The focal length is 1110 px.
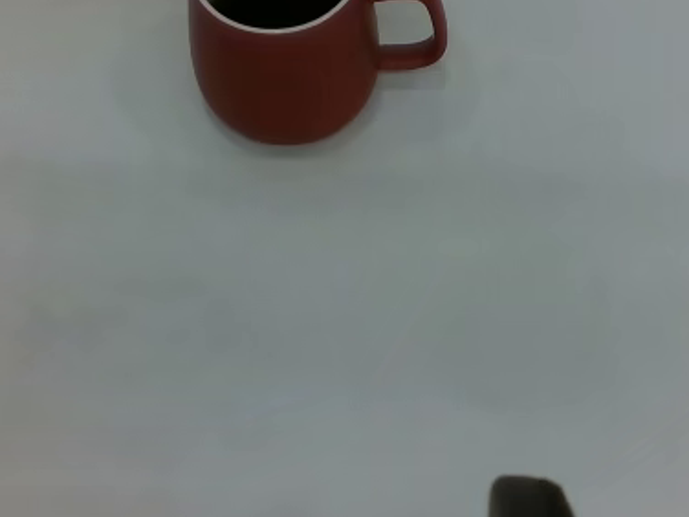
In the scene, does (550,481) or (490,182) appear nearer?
(550,481)

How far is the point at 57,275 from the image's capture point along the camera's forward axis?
1.709ft

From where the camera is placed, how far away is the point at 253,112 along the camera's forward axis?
530mm

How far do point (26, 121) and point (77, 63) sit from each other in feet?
0.142

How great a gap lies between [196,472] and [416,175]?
18.2 cm

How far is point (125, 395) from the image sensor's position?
0.495 metres

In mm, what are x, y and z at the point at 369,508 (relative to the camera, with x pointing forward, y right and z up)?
(474, 10, -106)

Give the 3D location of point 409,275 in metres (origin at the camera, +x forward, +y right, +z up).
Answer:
(0.526, 0.031, -0.008)

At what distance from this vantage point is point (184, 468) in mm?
480

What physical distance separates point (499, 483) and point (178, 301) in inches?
6.55

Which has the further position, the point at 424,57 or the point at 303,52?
the point at 424,57

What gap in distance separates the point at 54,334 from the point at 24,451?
0.055 meters

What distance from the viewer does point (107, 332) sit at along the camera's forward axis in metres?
0.508

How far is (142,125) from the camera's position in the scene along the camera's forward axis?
562 mm

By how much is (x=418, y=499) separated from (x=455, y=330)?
0.266 feet

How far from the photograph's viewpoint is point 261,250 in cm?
53.0

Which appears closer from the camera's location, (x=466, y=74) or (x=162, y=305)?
(x=162, y=305)

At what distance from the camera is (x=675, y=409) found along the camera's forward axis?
49.8cm

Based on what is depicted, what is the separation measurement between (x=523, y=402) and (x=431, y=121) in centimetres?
15.5

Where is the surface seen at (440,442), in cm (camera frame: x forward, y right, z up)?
(48.8, 4.2, -8.1)

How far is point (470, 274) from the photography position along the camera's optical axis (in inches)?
20.76
